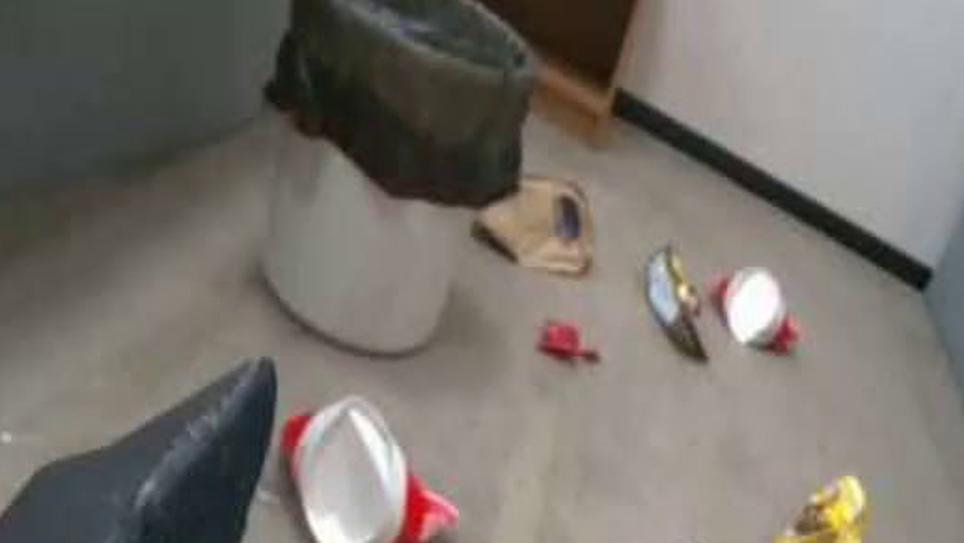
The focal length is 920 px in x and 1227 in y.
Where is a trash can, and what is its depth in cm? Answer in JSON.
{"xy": [401, 84], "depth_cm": 83.1}
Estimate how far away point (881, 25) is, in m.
1.996
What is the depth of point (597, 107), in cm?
185.9
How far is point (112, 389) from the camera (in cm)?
75.6
